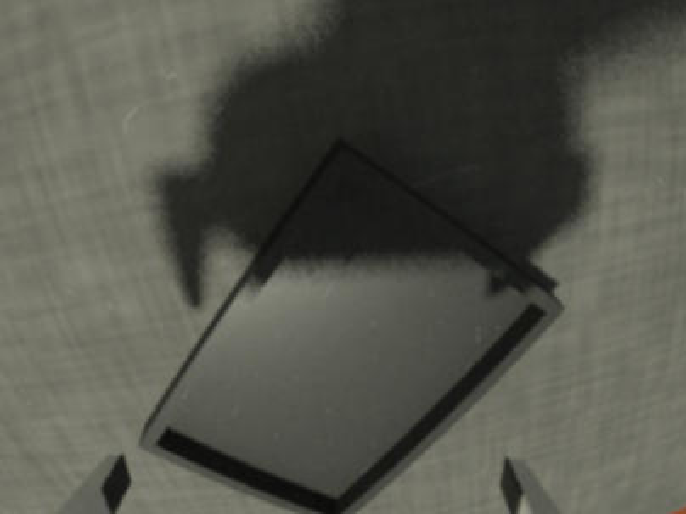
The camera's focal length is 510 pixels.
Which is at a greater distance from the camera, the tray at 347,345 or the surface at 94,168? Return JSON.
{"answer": "tray at 347,345"}
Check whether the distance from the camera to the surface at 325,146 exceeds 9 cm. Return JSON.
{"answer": true}
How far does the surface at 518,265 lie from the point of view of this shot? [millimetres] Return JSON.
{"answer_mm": 179}
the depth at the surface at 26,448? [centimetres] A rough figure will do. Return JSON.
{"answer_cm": 20}
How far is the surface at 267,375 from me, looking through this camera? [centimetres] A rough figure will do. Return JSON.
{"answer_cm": 19}
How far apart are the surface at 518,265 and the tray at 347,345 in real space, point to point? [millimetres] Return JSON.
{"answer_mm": 69}
